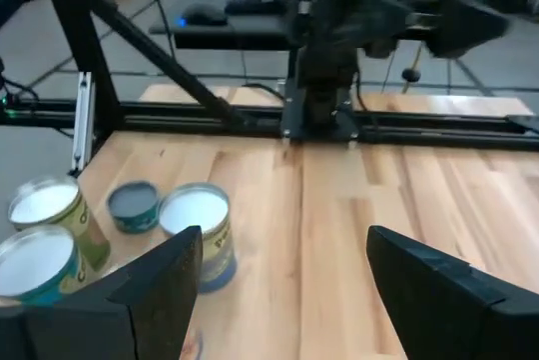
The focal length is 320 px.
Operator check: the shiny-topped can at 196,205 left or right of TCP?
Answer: left
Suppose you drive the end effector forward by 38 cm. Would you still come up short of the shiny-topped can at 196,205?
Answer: nope
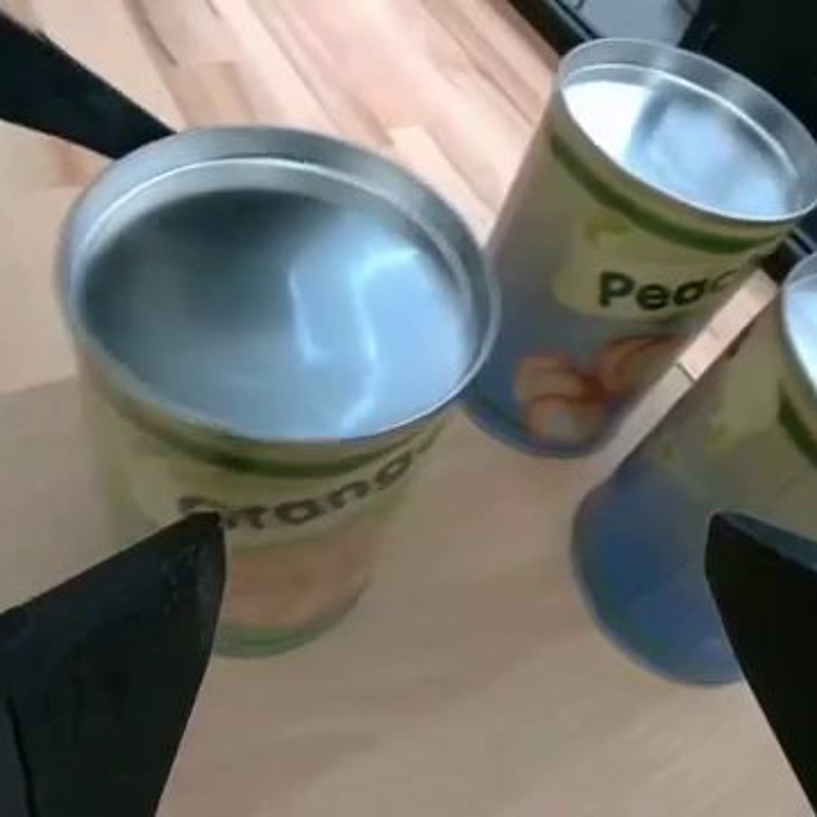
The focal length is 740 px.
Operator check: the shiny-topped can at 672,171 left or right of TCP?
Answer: right
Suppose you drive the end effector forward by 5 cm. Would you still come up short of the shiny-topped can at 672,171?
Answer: yep
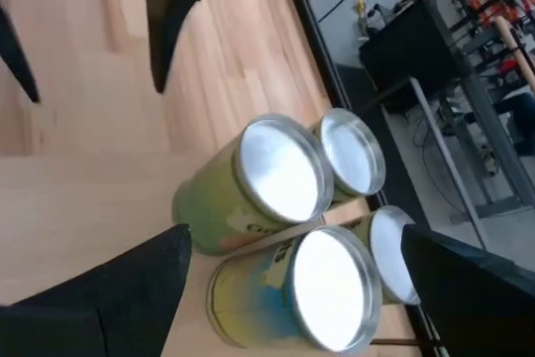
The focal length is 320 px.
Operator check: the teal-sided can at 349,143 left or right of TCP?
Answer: right
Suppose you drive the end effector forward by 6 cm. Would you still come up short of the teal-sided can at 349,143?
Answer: yep
